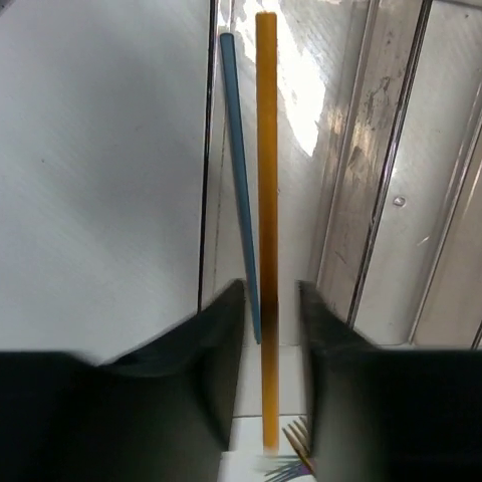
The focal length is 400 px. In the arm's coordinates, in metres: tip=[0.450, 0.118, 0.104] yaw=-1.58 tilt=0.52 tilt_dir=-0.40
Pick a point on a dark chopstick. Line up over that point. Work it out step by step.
Dark chopstick: pixel (236, 150)
Going straight down, the gripper lands at: (272, 289)
Offset right in the picture ≈ -0.004 m
Offset up in the picture ≈ 0.037 m
Picture right, in the arm's axes = (cos(yaw), sin(yaw)) = (cos(-1.58), sin(-1.58)) = (-0.009, -1.000)
Picture up, in the arm's axes = (-sin(yaw), cos(yaw)) = (1.000, -0.009)
Move = offset right × picture right + offset up × picture up = -0.004 × (-0.009, -1.000) + 0.037 × (1.000, -0.009) = (0.037, 0.004) m
New position = tip + move = (0.450, 0.118) + (0.037, 0.004) = (0.487, 0.122) m
Length of the move = √(0.037² + 0.004²) = 0.037 m
Lined up before the move (within 0.02 m)? 0.037 ≥ 0.02, so no
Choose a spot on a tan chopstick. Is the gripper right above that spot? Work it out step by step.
Tan chopstick: pixel (265, 181)
Going straight down, the gripper lands at: (272, 289)
Offset right in the picture ≈ -0.002 m
Offset up in the picture ≈ 0.042 m
Picture right, in the arm's axes = (cos(yaw), sin(yaw)) = (cos(-1.58), sin(-1.58)) = (-0.009, -1.000)
Picture up, in the arm's axes = (-sin(yaw), cos(yaw)) = (1.000, -0.009)
Move = offset right × picture right + offset up × picture up = -0.002 × (-0.009, -1.000) + 0.042 × (1.000, -0.009) = (0.042, 0.002) m
New position = tip + move = (0.450, 0.118) + (0.042, 0.002) = (0.492, 0.120) m
Length of the move = √(0.042² + 0.002²) = 0.042 m
Lined up (within 0.02 m)? 0.042 ≥ 0.02, so no
